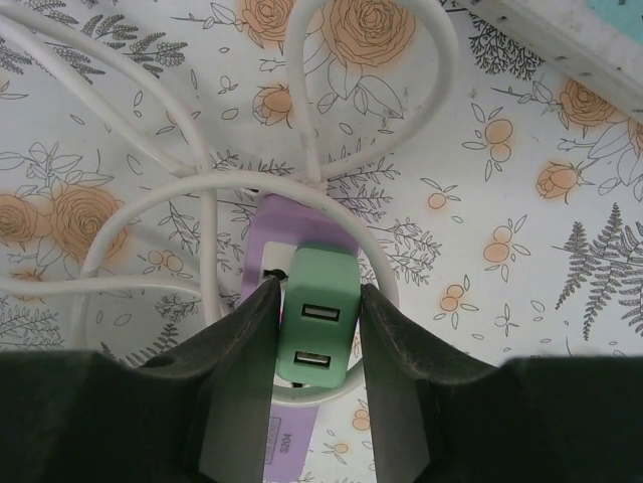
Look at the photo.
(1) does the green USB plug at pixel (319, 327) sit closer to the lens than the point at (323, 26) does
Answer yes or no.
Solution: yes
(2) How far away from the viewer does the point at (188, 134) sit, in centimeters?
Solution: It's 18.2 cm away.
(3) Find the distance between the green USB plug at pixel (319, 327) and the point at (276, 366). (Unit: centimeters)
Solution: Approximately 2.0 cm.
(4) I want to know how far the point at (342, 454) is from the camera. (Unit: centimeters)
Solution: I'd estimate 25.5 cm.
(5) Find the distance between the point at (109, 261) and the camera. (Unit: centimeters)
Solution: The depth is 21.4 cm.
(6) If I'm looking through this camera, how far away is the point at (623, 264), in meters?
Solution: Maybe 0.205 m.
